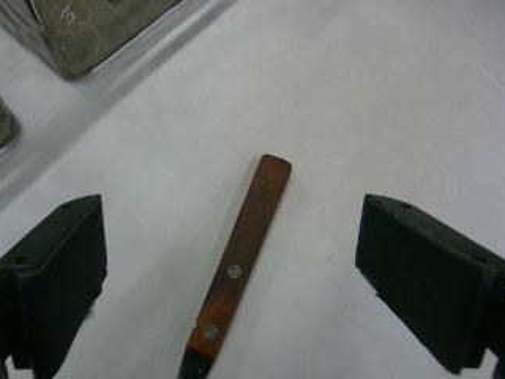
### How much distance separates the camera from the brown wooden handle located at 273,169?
roughly 17 cm

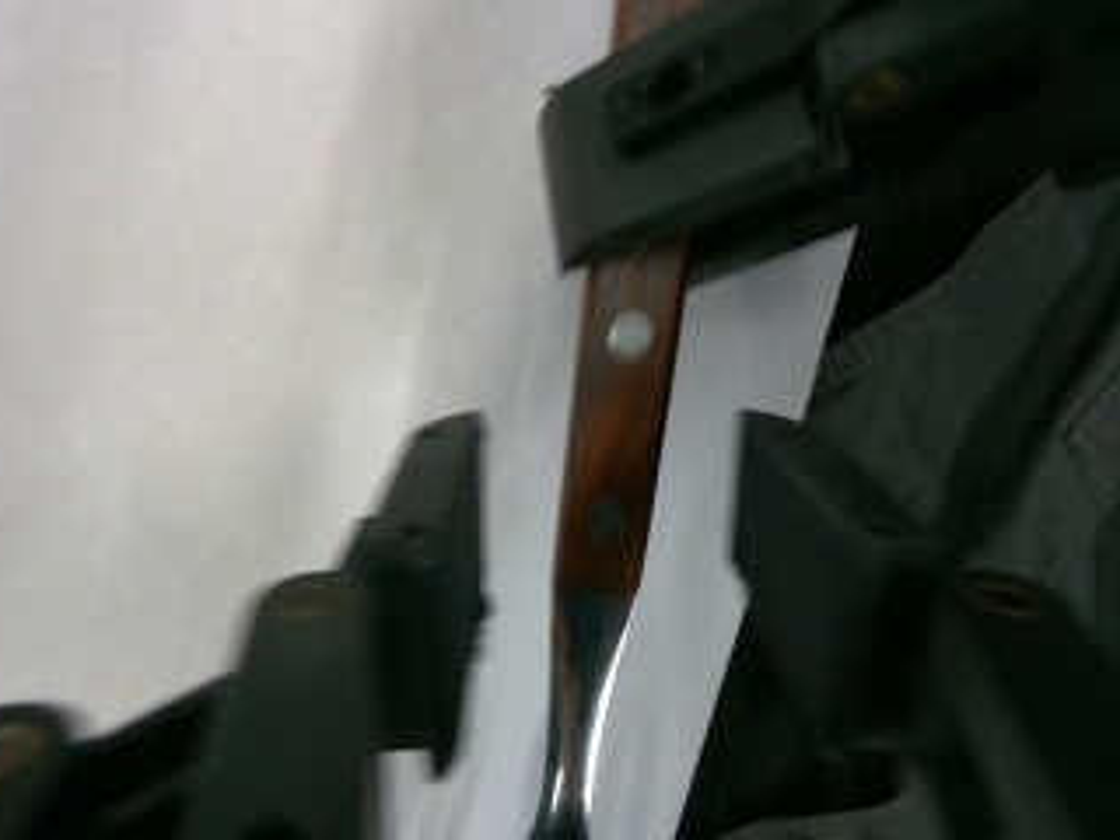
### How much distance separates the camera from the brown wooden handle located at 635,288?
roughly 9 cm

